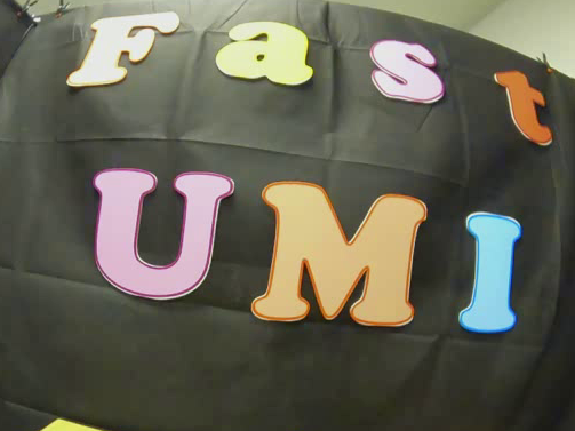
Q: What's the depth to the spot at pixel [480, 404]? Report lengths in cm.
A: Roughly 63.2 centimetres.
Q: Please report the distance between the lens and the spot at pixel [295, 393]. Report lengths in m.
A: Roughly 0.626 metres.
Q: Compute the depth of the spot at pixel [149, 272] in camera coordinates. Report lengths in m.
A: Roughly 0.673 metres.
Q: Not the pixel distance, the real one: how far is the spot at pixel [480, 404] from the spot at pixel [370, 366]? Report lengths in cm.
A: Roughly 31.6 centimetres.
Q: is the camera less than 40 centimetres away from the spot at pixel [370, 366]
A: No.
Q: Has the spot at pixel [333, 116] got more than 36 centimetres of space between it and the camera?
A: Yes.
